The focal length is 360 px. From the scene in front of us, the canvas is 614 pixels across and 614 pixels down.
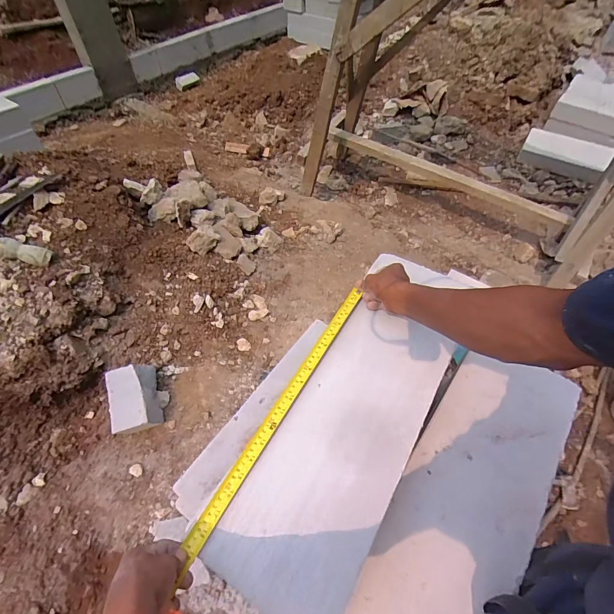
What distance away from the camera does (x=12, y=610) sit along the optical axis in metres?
0.85

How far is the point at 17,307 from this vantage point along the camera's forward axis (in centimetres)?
99.5

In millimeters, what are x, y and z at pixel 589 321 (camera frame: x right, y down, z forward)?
(226, 12, 291)

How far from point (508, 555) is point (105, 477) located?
100.9 centimetres

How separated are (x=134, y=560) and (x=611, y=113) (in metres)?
2.86

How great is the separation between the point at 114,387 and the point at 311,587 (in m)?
0.89

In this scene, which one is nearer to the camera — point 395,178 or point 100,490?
point 100,490

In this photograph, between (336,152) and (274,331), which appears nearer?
(274,331)

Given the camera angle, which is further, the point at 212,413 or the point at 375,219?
the point at 375,219

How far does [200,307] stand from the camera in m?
1.26

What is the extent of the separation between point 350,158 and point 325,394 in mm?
1810

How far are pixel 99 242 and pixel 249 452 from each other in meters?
1.00

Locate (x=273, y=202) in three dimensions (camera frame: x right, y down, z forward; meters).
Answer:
(-0.167, -0.513, 1.755)

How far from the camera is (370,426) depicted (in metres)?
0.52

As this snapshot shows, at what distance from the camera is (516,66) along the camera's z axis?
195.0cm

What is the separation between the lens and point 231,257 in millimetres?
1441

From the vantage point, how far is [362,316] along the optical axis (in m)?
0.62

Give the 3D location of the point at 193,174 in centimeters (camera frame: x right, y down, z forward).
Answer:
(-54.4, -63.4, 170.5)

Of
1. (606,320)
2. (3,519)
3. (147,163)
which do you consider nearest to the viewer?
(606,320)

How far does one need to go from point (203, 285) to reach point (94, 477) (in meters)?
0.68

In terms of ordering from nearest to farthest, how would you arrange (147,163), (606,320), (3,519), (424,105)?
1. (606,320)
2. (3,519)
3. (147,163)
4. (424,105)

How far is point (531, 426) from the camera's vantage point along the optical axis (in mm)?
611

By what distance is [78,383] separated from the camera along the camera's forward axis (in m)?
1.08
